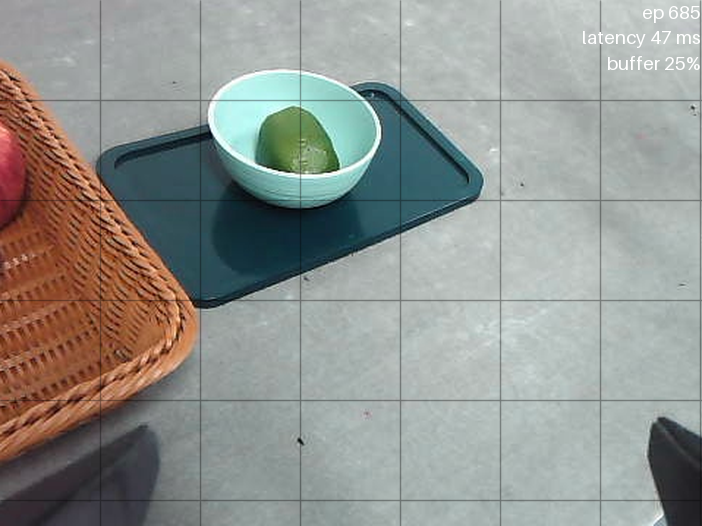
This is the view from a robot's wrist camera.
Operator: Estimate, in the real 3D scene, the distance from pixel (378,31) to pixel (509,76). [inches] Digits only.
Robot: 5.6
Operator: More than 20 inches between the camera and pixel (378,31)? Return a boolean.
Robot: true
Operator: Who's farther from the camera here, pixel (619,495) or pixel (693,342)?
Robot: pixel (693,342)
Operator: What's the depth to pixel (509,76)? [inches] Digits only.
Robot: 26.5
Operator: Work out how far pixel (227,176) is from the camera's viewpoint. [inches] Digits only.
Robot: 20.5
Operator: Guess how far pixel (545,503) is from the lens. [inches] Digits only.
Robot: 14.7
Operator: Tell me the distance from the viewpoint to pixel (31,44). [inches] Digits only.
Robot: 23.7
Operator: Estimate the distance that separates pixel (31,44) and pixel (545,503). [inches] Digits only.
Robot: 21.8
